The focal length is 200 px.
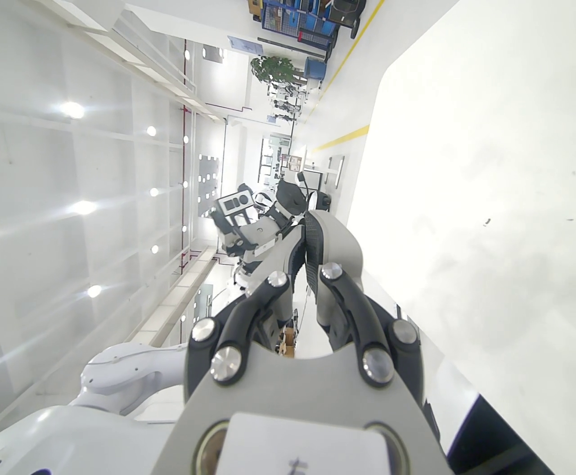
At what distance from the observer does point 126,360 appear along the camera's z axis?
0.44 meters

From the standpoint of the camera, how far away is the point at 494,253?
0.26 m

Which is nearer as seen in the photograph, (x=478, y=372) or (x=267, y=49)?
(x=478, y=372)

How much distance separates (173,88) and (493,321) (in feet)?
24.80

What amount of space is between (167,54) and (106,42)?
182.1 centimetres

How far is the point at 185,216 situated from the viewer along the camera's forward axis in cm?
716.0

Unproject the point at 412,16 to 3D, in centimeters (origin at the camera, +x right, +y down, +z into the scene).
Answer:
(89.6, -171.2, 167.3)

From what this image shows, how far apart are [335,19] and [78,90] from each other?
480.3 cm

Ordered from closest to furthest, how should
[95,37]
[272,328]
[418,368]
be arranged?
[418,368] < [272,328] < [95,37]

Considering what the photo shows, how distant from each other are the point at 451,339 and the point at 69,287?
6115 mm

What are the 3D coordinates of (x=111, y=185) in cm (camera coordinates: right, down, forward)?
(-438.5, -81.6, 453.7)

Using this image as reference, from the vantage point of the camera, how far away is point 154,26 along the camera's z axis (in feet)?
13.56

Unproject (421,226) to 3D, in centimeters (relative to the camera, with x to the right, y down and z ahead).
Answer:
(22.5, 0.9, 38.7)

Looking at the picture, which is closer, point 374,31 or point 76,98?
point 374,31

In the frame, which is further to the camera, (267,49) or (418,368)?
(267,49)

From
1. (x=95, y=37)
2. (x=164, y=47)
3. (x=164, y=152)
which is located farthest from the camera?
(x=164, y=152)

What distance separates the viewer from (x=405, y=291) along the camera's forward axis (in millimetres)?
406

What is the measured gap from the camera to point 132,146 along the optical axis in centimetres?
497.7

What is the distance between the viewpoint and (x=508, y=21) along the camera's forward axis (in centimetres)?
27.5

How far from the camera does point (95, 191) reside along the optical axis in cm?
423.5

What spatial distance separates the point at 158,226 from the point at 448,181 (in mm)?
7356

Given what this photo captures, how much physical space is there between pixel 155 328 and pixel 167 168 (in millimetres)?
4634

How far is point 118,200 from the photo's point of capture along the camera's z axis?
470.3cm
